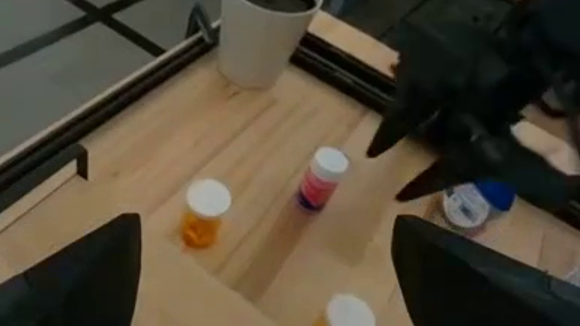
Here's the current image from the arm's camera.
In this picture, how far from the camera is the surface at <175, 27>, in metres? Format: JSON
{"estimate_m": 2.189}

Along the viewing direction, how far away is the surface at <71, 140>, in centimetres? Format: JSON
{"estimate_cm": 54.0}

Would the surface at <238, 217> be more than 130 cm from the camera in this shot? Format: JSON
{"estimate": false}

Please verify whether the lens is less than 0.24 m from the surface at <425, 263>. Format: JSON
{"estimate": true}

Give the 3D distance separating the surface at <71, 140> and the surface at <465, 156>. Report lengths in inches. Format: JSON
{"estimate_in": 16.6}

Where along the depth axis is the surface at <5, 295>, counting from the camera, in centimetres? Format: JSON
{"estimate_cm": 6.2}

